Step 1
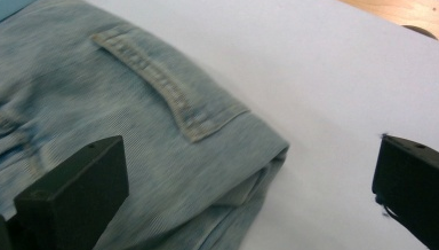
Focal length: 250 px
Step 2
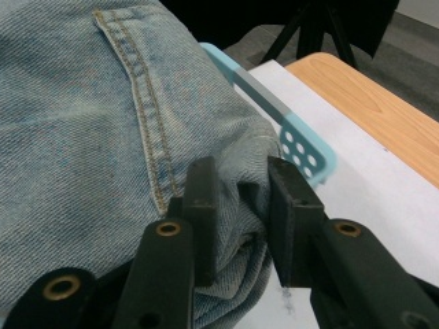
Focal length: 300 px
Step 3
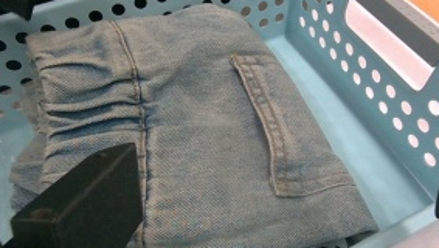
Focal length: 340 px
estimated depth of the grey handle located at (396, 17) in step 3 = 182 mm
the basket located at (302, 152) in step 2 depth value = 248 mm
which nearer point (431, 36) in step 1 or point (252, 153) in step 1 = point (252, 153) in step 1
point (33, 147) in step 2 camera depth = 104 mm
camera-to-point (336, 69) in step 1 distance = 205 mm
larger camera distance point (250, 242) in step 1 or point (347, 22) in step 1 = point (347, 22) in step 1
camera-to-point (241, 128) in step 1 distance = 147 mm
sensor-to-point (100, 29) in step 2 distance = 150 mm
